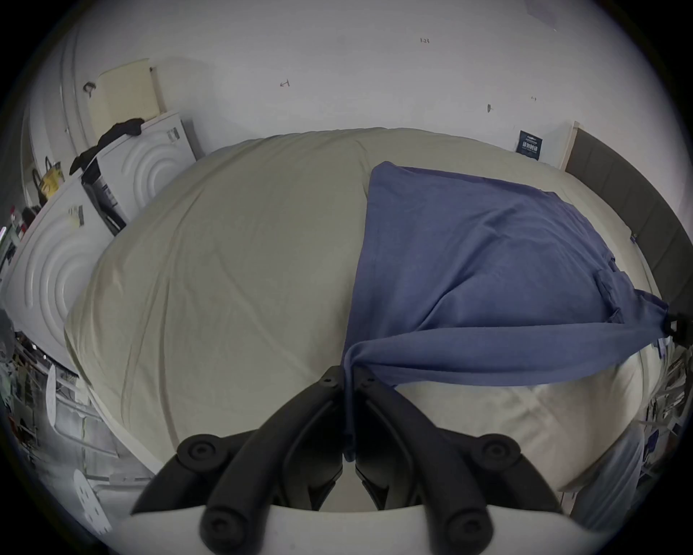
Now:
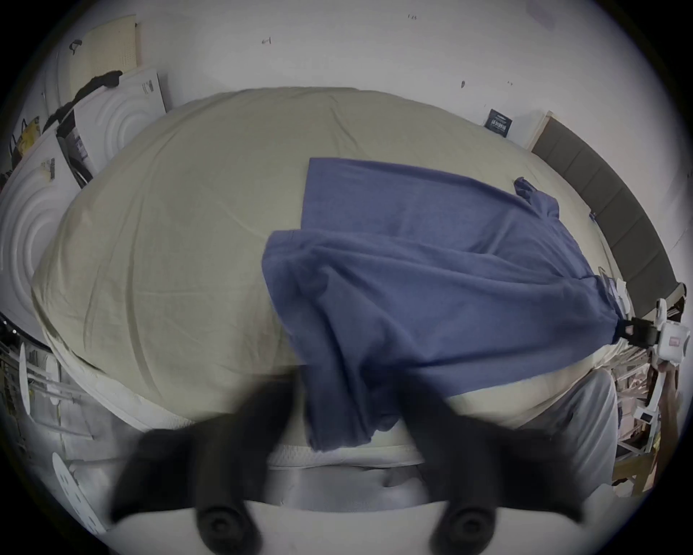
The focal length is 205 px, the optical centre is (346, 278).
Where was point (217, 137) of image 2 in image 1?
[238, 201]
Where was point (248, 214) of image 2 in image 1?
[271, 322]
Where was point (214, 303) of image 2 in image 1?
[243, 424]
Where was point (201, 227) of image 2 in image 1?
[223, 332]
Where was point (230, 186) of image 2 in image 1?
[251, 278]
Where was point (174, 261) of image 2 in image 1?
[200, 367]
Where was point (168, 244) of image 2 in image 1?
[193, 344]
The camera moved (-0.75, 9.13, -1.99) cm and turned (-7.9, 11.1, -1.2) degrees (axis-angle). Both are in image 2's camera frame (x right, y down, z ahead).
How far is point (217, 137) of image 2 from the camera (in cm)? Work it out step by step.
Match in image 1: (238, 201)
Lens distortion: too large to triangulate
Depth: about 31.3 cm
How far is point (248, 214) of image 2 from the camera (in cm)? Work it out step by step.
Match in image 1: (271, 322)
Lens distortion: too large to triangulate
Depth: about 21.2 cm
